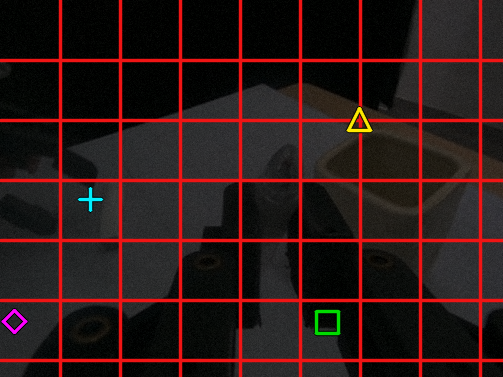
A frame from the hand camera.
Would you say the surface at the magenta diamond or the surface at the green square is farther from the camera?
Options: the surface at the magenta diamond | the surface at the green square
the surface at the magenta diamond

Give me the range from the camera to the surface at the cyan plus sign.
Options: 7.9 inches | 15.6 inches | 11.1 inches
15.6 inches

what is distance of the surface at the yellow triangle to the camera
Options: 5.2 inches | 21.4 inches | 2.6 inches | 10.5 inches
21.4 inches

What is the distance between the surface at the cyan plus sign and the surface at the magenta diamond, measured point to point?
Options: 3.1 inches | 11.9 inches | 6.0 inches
6.0 inches

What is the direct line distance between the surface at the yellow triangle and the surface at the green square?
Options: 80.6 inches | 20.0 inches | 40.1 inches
20.0 inches

